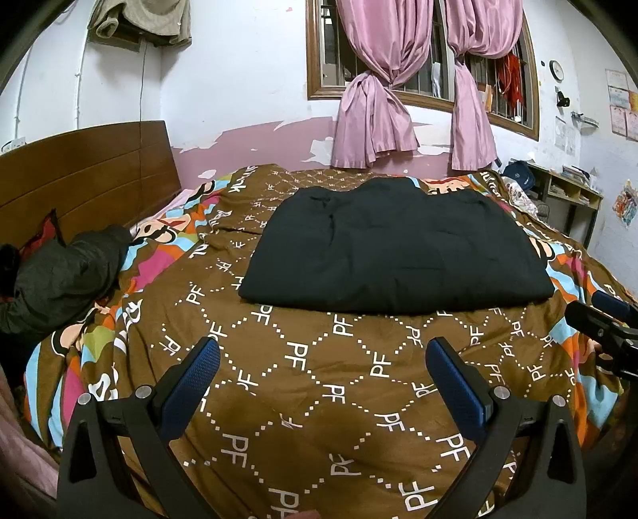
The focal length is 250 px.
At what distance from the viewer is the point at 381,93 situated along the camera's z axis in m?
1.058

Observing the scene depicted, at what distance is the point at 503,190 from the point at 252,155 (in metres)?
1.462

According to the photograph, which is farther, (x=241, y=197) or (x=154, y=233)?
(x=241, y=197)

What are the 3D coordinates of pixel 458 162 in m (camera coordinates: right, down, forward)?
(0.858, -0.653, 1.238)

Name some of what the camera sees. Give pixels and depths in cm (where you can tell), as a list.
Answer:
- dark jacket (64, 280)
- brown patterned bedspread (319, 379): 27.2 cm
- wooden headboard (88, 176)
- large black garment (395, 248): 31.1 cm

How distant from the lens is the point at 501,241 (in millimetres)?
336

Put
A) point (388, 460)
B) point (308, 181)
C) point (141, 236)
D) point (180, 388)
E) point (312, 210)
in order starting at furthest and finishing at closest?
point (308, 181), point (141, 236), point (312, 210), point (388, 460), point (180, 388)

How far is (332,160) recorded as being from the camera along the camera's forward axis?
1.287 m

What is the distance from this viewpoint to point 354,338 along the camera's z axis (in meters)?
0.300

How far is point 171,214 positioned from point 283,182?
48.4cm

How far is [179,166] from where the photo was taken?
1255 mm

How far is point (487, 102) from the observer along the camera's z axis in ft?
3.454

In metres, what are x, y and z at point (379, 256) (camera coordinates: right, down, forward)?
(0.076, -0.015, 0.307)

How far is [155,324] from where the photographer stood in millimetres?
268

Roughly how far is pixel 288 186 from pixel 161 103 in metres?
1.093

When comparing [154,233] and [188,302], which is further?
[154,233]

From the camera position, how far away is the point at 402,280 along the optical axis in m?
0.299

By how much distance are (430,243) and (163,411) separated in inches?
13.22
